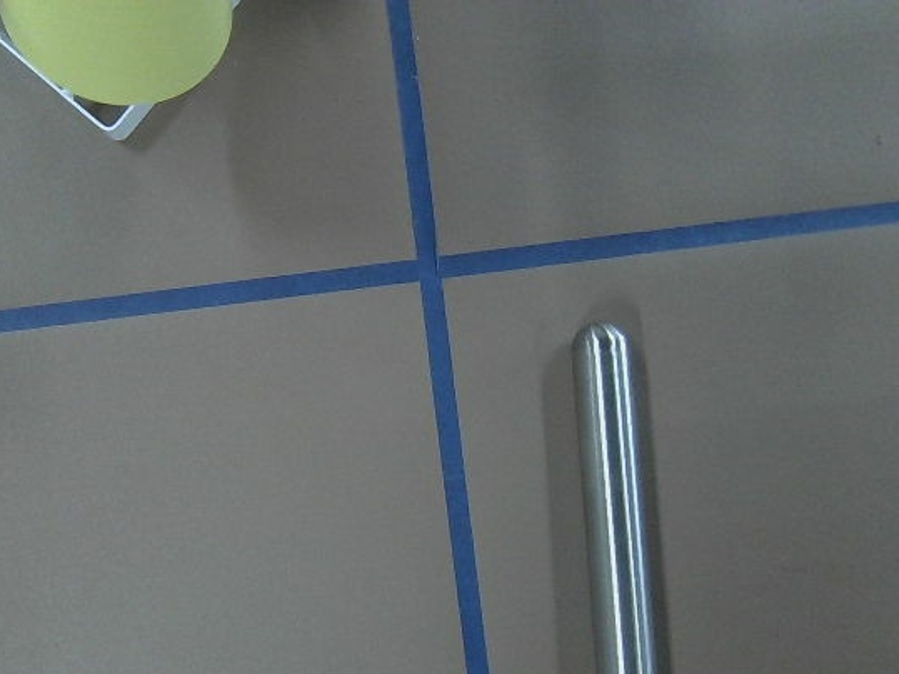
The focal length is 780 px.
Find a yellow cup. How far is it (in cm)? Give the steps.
Location: (115, 50)
Endpoints: (22, 52), (222, 52)
Apparent size = 222 − 22 = 200 px
Physical size ≈ 6.3 cm
Depth = focal length × physical size ÷ apparent size = 780 × 6.3 ÷ 200 = 24.6 cm
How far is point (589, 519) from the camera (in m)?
0.337
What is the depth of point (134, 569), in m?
0.347
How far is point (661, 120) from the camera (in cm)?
34.2
